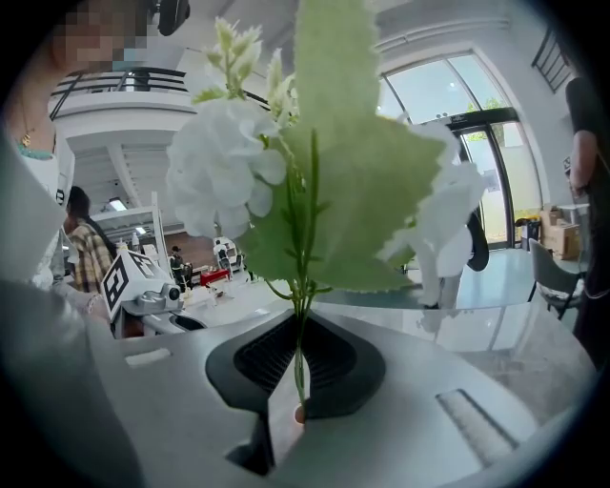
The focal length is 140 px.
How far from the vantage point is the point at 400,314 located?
0.414 metres

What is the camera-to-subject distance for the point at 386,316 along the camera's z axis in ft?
1.390

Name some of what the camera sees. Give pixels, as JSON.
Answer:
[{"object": "flowers", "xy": [233, 167]}]

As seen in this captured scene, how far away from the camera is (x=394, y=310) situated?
446 millimetres

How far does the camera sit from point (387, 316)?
422mm

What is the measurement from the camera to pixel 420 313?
1.240 feet

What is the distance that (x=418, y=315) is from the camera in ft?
1.221
